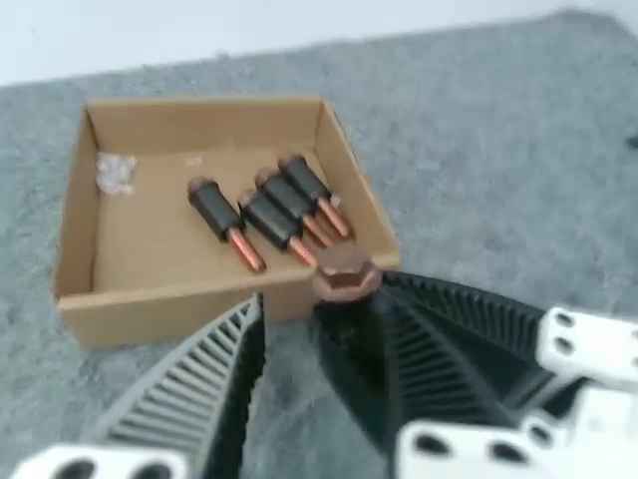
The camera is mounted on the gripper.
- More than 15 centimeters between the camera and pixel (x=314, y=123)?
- yes
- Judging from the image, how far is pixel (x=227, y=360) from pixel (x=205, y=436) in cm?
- 1.9 centimeters
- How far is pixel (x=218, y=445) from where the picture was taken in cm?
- 8.0 centimeters
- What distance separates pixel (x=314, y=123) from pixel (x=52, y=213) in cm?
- 17.0 centimeters
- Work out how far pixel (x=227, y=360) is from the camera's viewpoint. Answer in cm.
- 9.6 centimeters
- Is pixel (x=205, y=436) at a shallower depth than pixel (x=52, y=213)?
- yes
